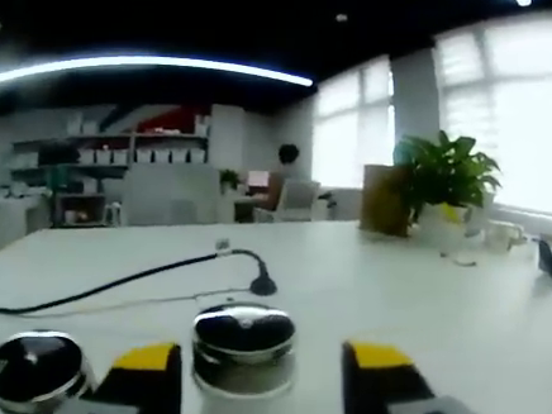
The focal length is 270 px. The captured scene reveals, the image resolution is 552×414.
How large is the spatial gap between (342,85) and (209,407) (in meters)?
4.106

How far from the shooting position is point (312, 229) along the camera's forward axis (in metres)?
0.938

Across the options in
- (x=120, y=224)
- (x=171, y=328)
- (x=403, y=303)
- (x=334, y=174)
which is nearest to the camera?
(x=171, y=328)

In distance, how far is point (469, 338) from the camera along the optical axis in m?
0.210

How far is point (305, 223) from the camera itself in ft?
3.525

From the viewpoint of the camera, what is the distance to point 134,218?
1.153m

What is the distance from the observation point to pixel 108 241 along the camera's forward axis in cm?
57.1

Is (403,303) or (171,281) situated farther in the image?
(171,281)

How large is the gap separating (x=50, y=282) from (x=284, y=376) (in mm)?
392

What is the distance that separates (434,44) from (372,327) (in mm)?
3060

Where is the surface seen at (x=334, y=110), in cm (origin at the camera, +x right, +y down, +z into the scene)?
(90.0, -147.1, 377.9)

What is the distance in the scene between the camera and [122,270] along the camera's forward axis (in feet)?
1.247

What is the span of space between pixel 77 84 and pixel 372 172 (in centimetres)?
533.0

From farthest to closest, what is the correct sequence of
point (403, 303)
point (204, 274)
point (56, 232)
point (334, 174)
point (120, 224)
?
point (334, 174) > point (120, 224) > point (56, 232) > point (204, 274) > point (403, 303)

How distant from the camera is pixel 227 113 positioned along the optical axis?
196.41 inches

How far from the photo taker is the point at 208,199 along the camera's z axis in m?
1.292

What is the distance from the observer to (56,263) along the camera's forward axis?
357mm

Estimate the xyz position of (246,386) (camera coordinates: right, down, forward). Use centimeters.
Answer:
(-1.1, 6.8, 8.3)

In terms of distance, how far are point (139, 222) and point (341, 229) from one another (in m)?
0.926

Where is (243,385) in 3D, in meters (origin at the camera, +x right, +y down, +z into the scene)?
(-0.012, 0.067, 0.083)

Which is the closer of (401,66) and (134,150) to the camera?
(401,66)

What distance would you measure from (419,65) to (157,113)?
4.406m

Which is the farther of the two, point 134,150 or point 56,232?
point 134,150
